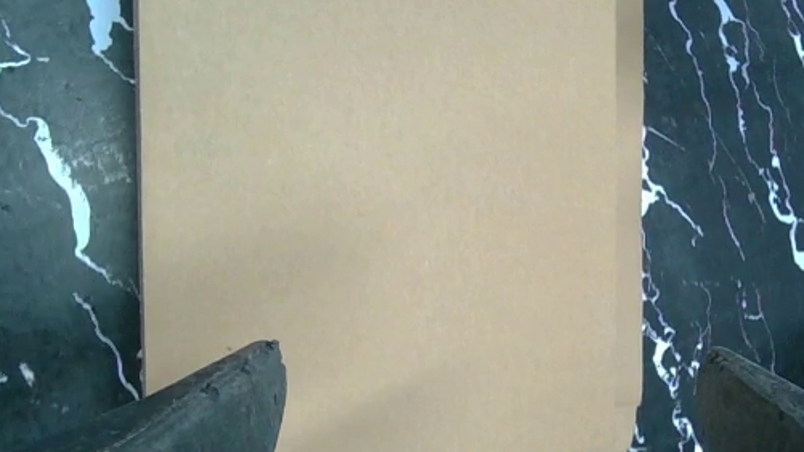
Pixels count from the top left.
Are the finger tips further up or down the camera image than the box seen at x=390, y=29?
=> Down
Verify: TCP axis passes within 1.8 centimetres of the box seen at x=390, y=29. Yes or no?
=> No
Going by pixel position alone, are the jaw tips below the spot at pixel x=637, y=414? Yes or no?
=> No
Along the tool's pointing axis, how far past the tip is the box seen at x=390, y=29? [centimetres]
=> 13.9
